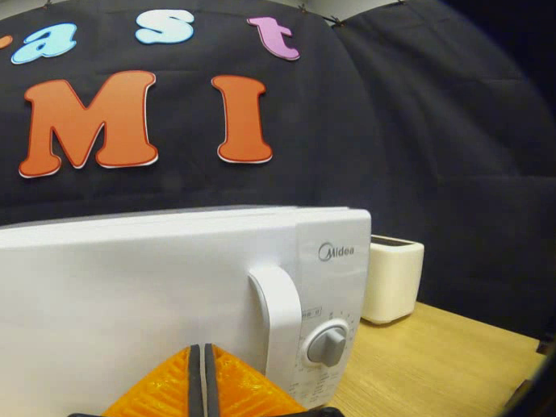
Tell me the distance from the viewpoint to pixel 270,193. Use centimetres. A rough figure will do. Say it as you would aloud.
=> Seventy-seven centimetres.
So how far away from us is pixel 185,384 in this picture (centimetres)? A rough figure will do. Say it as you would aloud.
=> Nine centimetres.
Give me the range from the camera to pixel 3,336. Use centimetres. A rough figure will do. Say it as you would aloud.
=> Eight centimetres.
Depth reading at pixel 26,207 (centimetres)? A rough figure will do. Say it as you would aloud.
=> Forty-four centimetres.
